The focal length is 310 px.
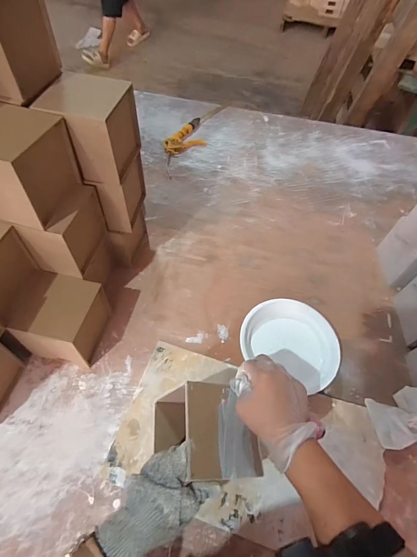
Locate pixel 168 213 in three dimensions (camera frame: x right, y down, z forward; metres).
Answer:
(-0.101, -0.166, 0.786)

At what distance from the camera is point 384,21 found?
145.1cm

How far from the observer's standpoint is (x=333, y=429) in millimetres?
512

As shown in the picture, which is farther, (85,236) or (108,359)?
(108,359)

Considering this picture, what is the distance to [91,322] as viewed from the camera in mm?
521

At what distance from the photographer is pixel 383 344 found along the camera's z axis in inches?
24.14

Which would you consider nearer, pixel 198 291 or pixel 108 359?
pixel 108 359

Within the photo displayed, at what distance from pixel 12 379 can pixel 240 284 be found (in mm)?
457

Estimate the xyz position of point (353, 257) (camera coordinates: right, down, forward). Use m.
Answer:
(0.345, -0.051, 0.728)

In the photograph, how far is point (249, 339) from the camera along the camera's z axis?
56.5 centimetres

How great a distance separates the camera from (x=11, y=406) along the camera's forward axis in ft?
1.675

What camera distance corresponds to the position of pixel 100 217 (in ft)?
1.778

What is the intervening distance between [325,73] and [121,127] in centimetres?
228.1

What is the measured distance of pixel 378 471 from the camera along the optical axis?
0.471m

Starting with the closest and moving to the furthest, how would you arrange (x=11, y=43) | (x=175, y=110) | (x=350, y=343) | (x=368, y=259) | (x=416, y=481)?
(x=11, y=43) < (x=416, y=481) < (x=350, y=343) < (x=368, y=259) < (x=175, y=110)

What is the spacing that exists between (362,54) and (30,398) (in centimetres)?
202.8

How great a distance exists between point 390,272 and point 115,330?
611 millimetres

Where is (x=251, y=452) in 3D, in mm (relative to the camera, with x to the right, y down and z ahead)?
(55, 223, 394)

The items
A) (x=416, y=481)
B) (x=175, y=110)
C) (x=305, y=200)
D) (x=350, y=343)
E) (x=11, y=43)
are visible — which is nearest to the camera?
(x=11, y=43)

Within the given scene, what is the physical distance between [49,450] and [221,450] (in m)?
0.289

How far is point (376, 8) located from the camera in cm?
146.3

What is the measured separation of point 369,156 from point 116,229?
32.26 inches

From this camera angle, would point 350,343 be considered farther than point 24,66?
Yes
